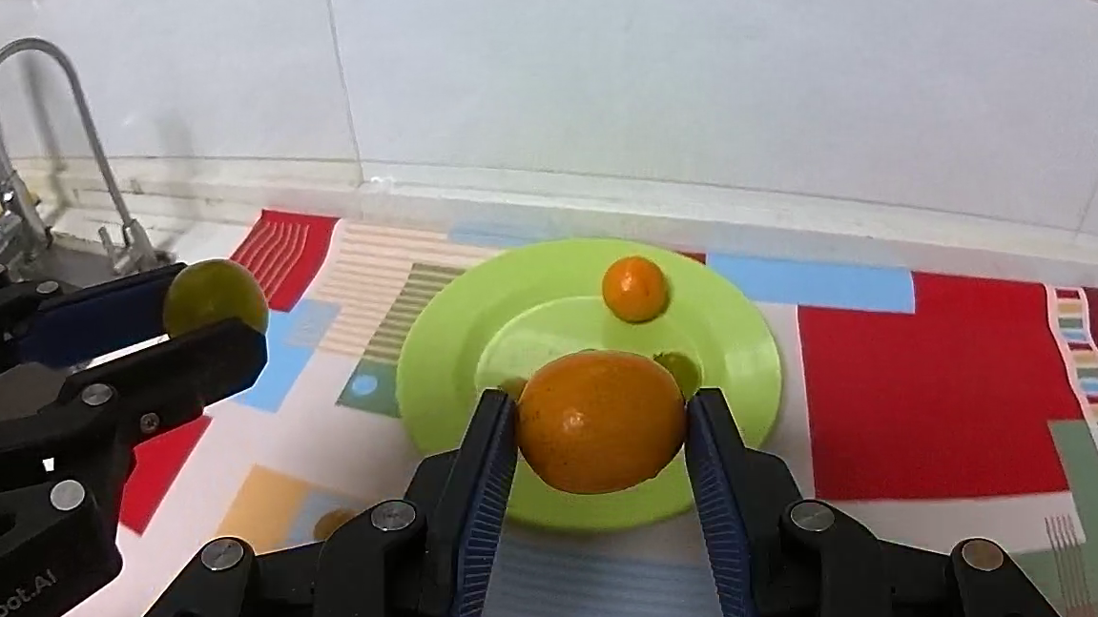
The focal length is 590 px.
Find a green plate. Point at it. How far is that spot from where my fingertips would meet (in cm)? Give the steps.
Where the fingertips would meet: at (605, 409), depth ~ 12.9 cm
Green plate: at (526, 308), depth ~ 37.8 cm
Forward = object depth - fingertip depth = 37.8 - 12.9 = 24.9 cm
Right of the fingertips ~ -5.0 cm
Down from the fingertips ~ 0.3 cm
Straight-line distance = sqrt(forward**2 + right**2 + down**2) = sqrt(24.9**2 + (-5.0)**2 + 0.3**2) = 25.4 cm
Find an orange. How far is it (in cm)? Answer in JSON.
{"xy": [600, 416], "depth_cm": 11.1}
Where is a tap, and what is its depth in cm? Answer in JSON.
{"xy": [134, 257], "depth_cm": 40.4}
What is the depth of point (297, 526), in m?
0.25
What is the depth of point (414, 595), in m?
0.06
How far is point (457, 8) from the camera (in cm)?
35.1
